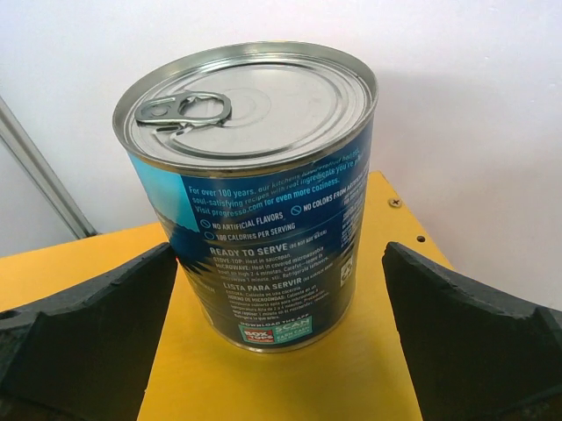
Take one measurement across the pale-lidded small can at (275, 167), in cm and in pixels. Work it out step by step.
Physical size ≈ 12.6 cm
Edge pixels: (217, 48), (345, 308)
Size in the image = sqrt((345 - 217)^2 + (308 - 48)^2) = 290 px
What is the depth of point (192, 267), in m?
0.126
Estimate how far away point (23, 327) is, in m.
0.063
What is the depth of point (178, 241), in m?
0.117
